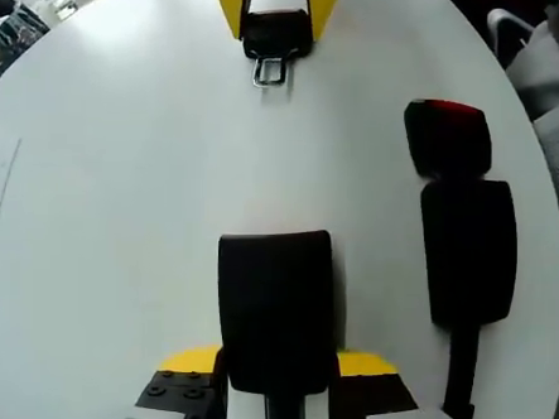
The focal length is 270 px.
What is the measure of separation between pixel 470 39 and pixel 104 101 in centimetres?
36.2

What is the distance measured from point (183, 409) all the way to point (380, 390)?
0.190 feet

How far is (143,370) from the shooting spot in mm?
125

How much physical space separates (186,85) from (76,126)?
0.397 feet

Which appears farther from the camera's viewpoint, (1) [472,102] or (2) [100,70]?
(2) [100,70]

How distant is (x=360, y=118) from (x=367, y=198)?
0.055m

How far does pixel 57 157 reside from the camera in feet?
0.601

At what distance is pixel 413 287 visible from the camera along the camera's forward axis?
0.126 m

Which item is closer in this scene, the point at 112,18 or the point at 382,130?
the point at 382,130

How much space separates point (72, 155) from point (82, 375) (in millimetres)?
181

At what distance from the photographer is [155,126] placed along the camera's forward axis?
174 mm

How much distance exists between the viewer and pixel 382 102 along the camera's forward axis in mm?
160

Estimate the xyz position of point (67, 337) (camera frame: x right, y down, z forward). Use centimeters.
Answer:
(-15.8, 9.4, 13.4)

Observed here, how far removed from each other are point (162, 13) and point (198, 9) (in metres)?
0.055

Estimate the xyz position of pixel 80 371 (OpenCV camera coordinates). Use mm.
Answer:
(-145, 117, 126)

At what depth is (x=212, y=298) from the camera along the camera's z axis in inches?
5.33

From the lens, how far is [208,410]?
0.056 m

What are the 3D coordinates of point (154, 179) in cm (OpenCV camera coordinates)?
(-8.2, -2.0, 16.1)

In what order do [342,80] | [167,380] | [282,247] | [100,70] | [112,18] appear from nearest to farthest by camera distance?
[167,380] < [282,247] < [342,80] < [100,70] < [112,18]

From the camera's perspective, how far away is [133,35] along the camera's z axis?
0.224 metres

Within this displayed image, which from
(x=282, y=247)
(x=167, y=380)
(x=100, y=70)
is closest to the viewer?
(x=167, y=380)

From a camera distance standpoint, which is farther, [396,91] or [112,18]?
[112,18]

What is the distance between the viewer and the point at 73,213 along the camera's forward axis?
0.532 ft
